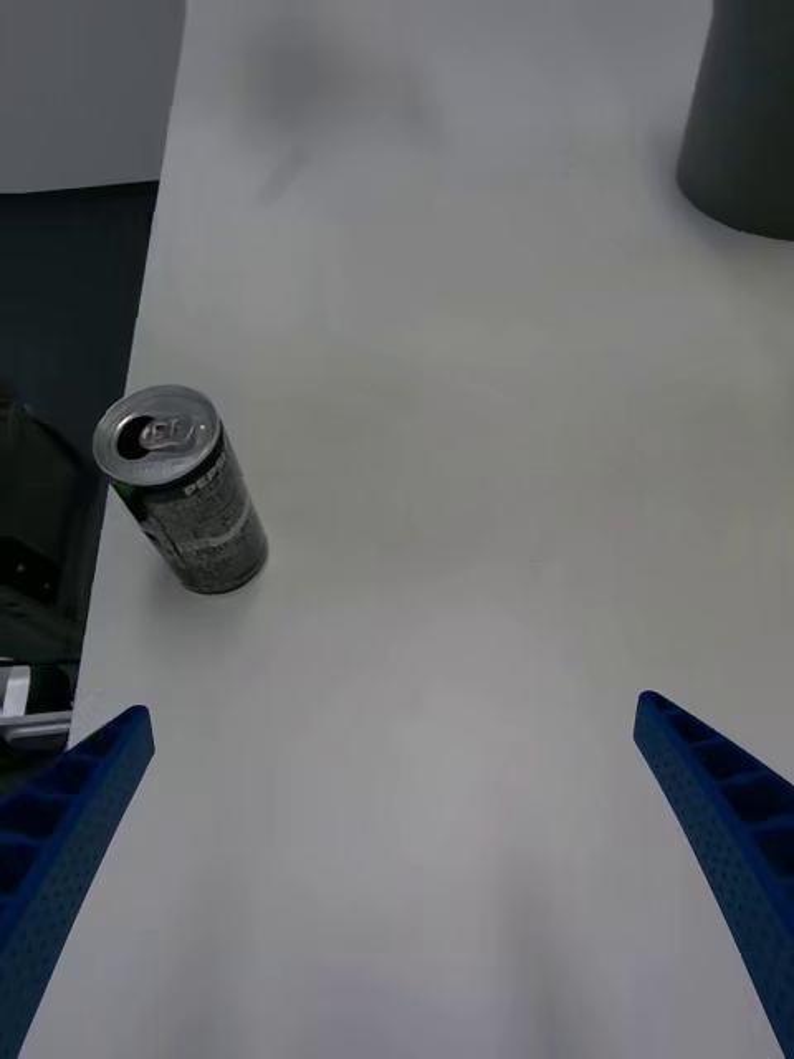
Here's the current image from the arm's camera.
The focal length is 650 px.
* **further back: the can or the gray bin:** gray bin
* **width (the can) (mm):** 49
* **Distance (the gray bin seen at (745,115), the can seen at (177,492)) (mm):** 458
